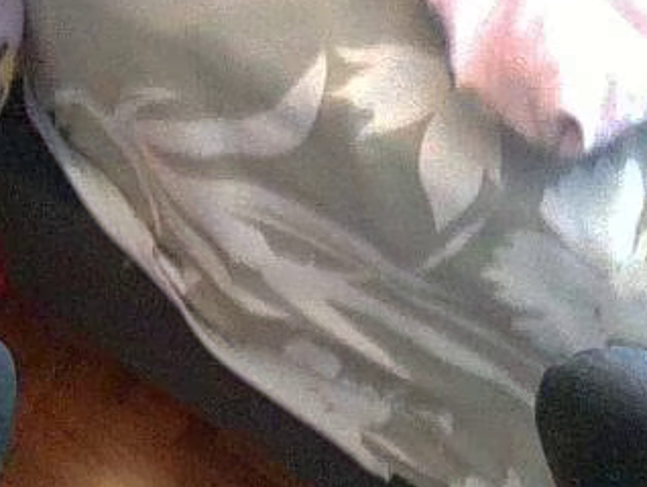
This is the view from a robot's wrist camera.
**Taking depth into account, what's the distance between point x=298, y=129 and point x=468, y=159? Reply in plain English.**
Straight-line distance, point x=298, y=129 to point x=468, y=159: 66 millimeters.

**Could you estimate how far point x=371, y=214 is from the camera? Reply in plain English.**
Point x=371, y=214 lies at roughly 329 millimeters from the camera.

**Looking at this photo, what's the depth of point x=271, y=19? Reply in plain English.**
Measured from the camera, point x=271, y=19 is 312 millimeters away.

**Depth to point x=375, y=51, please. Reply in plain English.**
From the lens, point x=375, y=51 is about 304 millimeters away.

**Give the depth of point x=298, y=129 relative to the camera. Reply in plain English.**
In camera coordinates, point x=298, y=129 has a depth of 321 millimeters.

